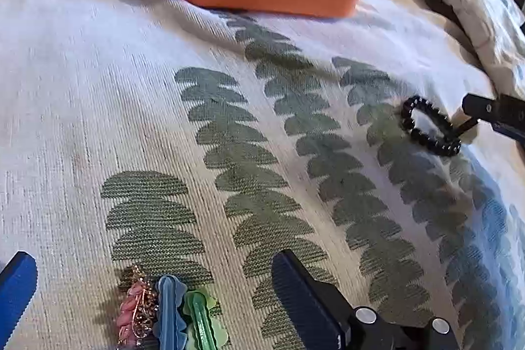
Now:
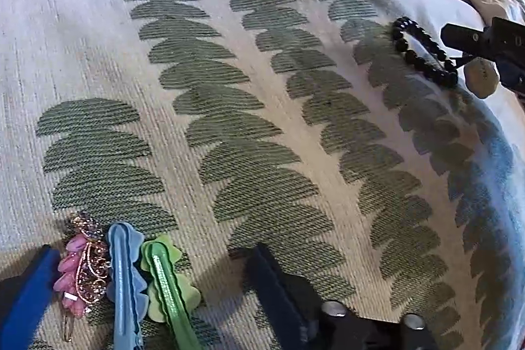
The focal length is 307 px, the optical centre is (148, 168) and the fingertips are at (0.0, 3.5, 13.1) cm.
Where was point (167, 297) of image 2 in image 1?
[202, 336]
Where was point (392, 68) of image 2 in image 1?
[399, 146]
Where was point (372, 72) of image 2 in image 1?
[381, 152]
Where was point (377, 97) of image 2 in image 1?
[384, 175]
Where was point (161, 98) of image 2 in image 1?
[205, 175]
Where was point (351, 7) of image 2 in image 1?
[368, 91]
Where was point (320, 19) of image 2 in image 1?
[340, 104]
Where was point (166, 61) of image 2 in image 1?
[209, 142]
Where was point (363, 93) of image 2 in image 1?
[372, 171]
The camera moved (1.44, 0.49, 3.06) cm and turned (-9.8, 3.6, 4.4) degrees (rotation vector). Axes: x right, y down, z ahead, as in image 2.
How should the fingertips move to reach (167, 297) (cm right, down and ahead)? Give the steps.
Same point in image 1: (202, 336)
Lens distortion: too large to triangulate
Depth ≈ 10.5 cm
Right of the camera ≈ 0.7 cm
Down from the camera ≈ 4.7 cm
Offset = (right, down, depth) - fingertips = (0.7, 4.7, 10.5) - (0.0, 3.5, 13.1) = (0.7, 1.2, -2.6) cm
If I closed now, would that point be between the fingertips? maybe
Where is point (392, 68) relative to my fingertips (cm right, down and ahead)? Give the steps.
Same point in image 1: (399, 146)
Lens distortion: too large to triangulate
Depth ≈ 13.8 cm
Right of the camera ≈ 15.1 cm
Down from the camera ≈ -6.3 cm
Offset = (right, down, depth) - fingertips = (15.1, -6.3, 13.8) - (0.0, 3.5, 13.1) = (15.1, -9.8, 0.7) cm
If I closed now, would that point be between the fingertips? no
